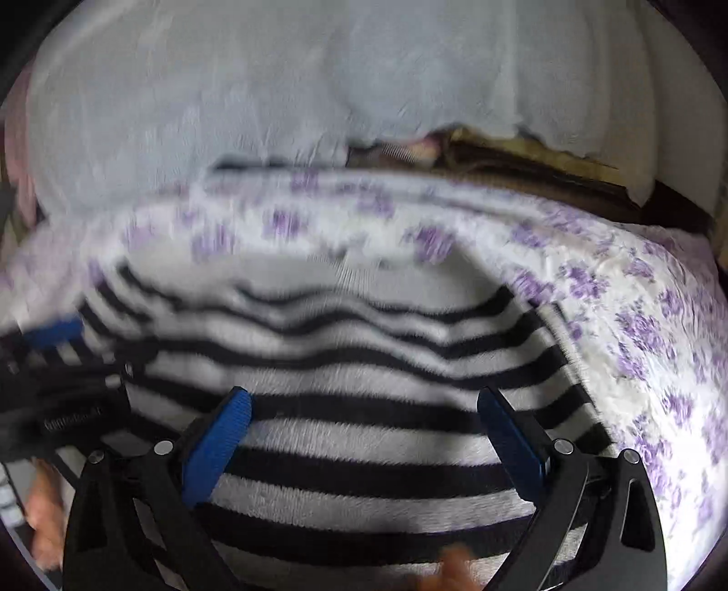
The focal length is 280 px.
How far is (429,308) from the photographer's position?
192 millimetres

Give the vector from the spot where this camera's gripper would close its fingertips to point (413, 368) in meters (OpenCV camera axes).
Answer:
(0.024, -0.006, 0.015)

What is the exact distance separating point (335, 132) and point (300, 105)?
86 mm

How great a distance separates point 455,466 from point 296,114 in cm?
53.9

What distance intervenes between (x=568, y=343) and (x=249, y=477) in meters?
0.19

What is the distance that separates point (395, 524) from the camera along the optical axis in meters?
0.09

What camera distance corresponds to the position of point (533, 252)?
23.6cm

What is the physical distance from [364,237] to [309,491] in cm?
22.4

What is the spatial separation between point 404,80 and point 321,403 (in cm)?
47.5

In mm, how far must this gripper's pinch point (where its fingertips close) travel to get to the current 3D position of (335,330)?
37

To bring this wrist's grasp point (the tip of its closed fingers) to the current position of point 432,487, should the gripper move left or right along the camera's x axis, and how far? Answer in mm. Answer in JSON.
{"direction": "right", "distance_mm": 26}

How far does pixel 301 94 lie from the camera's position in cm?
37.7

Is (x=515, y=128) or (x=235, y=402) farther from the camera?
(x=515, y=128)

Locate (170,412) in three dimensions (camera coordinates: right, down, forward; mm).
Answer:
(-103, 54, 114)

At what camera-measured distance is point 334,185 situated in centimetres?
31.5

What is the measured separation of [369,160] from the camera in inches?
18.11

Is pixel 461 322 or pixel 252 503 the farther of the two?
pixel 461 322

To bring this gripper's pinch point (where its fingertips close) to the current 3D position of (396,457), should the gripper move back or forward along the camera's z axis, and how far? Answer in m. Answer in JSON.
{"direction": "back", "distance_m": 0.024}

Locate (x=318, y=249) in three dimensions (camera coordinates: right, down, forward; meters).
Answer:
(-0.046, -0.059, 0.265)

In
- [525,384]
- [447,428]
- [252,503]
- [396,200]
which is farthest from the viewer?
[396,200]

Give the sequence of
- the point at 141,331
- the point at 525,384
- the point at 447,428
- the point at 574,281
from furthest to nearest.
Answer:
the point at 574,281 → the point at 141,331 → the point at 525,384 → the point at 447,428

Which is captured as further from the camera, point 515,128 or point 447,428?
point 515,128

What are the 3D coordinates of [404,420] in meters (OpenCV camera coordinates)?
(0.017, 0.049, 0.117)

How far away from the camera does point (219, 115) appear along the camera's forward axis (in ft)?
1.30

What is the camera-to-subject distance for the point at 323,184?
31.8cm

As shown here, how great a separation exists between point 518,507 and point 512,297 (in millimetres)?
131

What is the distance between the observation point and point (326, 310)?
0.531 feet
